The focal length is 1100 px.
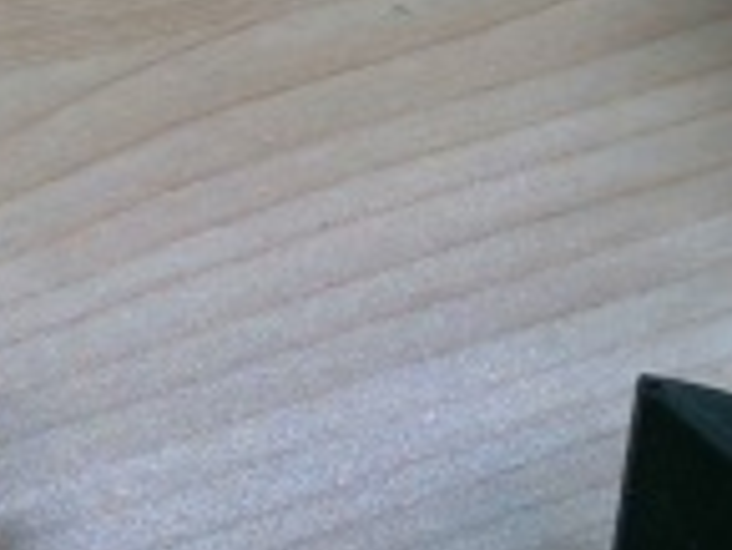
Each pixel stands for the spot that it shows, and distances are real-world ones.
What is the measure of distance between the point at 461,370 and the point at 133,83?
5.5cm

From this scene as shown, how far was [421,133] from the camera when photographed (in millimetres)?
141

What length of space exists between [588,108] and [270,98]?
4.1 cm

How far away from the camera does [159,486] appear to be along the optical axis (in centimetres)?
10.8

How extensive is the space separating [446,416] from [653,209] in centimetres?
4.0

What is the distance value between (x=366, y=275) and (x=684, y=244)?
38 mm

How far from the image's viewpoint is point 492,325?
12.6cm

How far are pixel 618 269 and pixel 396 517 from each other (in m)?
0.04

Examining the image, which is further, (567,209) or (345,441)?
(567,209)

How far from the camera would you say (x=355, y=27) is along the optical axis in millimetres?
150

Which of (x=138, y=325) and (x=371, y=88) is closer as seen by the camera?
(x=138, y=325)

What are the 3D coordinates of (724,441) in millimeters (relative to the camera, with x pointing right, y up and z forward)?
(23, -11, 76)

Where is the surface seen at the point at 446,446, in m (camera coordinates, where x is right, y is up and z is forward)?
(0.008, -0.018, 0.117)

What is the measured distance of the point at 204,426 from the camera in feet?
0.37

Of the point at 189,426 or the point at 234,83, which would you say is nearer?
the point at 189,426

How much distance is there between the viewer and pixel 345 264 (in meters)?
0.13

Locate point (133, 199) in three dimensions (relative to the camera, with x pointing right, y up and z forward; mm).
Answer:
(-28, 9, 129)

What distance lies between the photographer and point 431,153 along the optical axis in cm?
14.0

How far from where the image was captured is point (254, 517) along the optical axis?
0.356 ft

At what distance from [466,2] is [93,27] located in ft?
0.17

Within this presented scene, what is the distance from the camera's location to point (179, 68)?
0.464ft
